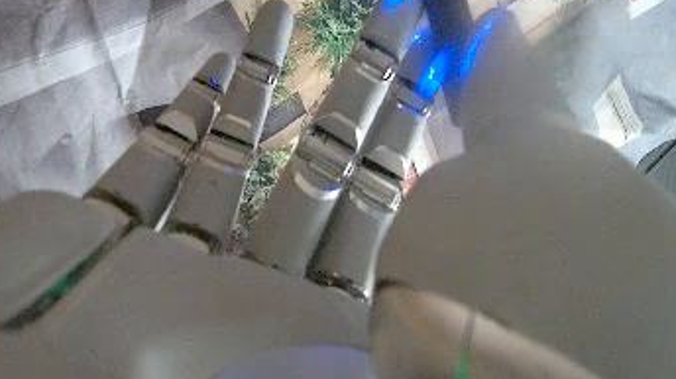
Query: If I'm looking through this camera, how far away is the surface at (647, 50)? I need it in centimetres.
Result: Estimated at 89.3cm.
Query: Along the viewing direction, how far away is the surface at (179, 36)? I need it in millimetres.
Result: Depth: 502mm.
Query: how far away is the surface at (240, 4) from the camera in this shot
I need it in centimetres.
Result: Close to 50.2cm.
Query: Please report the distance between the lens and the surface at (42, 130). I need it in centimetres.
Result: The camera is 45.4cm from the surface at (42, 130).
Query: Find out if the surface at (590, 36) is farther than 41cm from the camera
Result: Yes.
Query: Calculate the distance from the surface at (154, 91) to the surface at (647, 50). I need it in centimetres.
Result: They're about 91.0cm apart.
